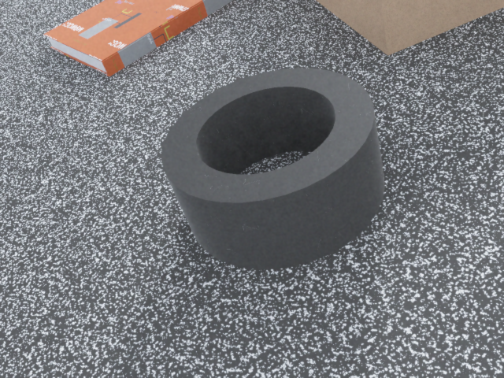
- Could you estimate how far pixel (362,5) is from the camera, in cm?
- 42.7 centimeters
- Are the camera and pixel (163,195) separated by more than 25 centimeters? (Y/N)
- Y
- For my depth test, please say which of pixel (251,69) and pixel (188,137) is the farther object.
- Pixel (251,69)
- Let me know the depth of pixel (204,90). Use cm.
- 45.1 centimeters
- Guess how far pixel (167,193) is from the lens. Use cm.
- 36.6 centimeters
